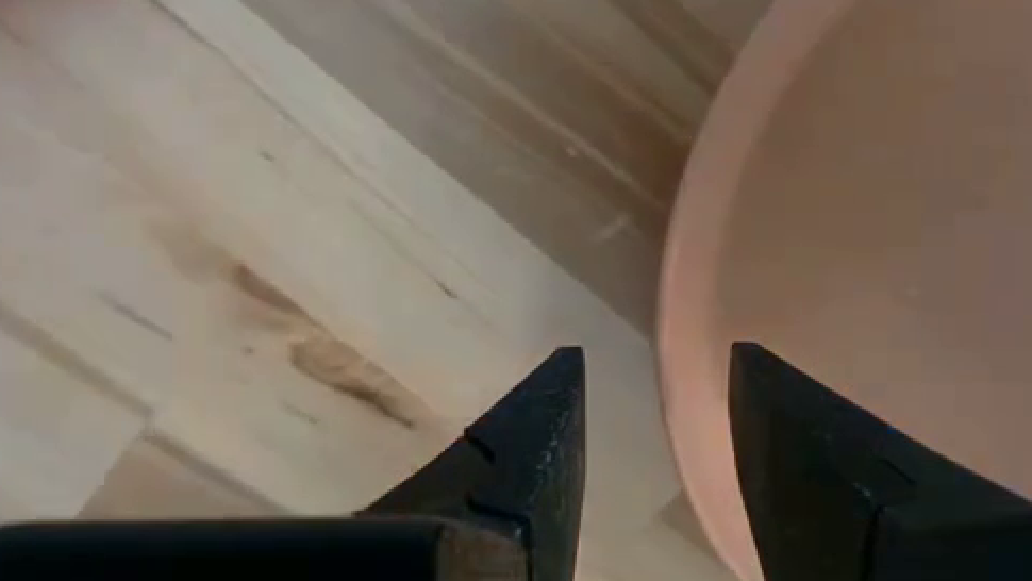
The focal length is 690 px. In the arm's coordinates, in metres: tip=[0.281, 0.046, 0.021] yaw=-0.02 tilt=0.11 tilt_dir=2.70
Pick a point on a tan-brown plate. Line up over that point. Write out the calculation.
Tan-brown plate: pixel (967, 226)
Spot straight below the gripper: (663, 305)
Error right in the picture ≈ 0.059 m
Error up in the picture ≈ 0.016 m
Picture right, in the arm's axes = (cos(yaw), sin(yaw)) = (cos(-0.02), sin(-0.02)) = (1.000, -0.020)
Picture up, in the arm's axes = (-sin(yaw), cos(yaw)) = (0.020, 1.000)
Move = error right × picture right + error up × picture up = 0.059 × (1.000, -0.020) + 0.016 × (0.020, 1.000) = (0.059, 0.015) m
Goal = tip + move = (0.281, 0.046) + (0.059, 0.015) = (0.340, 0.061) m
Length of the move = √(0.059² + 0.015²) = 0.061 m
Lined up before the move (within 0.02 m)? 0.061 ≥ 0.02, so no
